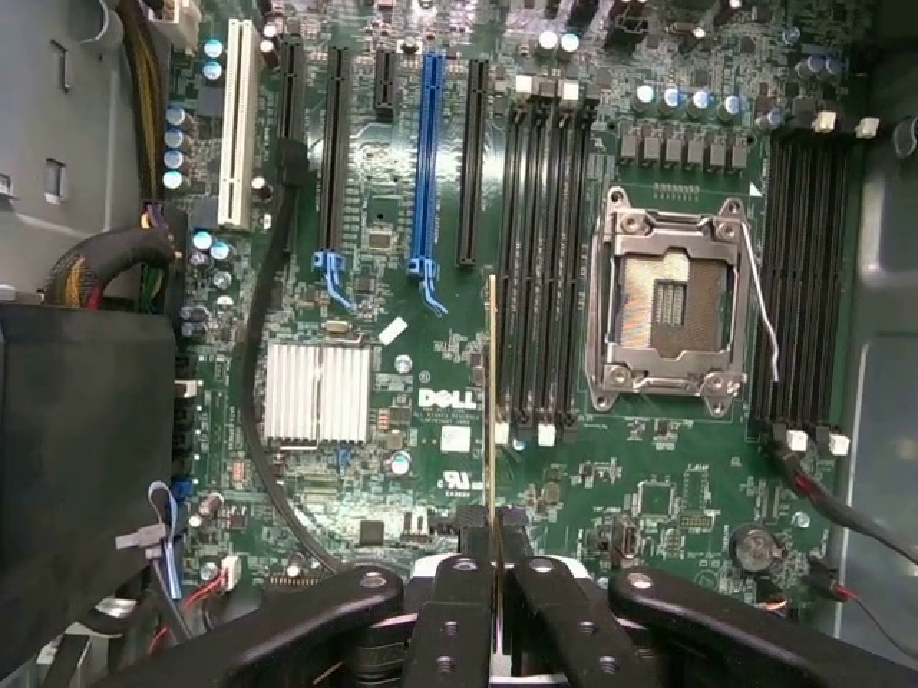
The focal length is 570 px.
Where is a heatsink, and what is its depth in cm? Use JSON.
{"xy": [317, 386], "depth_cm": 24.9}
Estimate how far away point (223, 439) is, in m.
0.253
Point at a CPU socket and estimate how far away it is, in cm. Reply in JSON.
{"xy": [667, 294], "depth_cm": 26.1}
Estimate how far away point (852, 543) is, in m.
0.264
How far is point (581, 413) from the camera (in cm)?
26.3
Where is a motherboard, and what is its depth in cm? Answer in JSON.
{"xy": [560, 221], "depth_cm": 25.6}
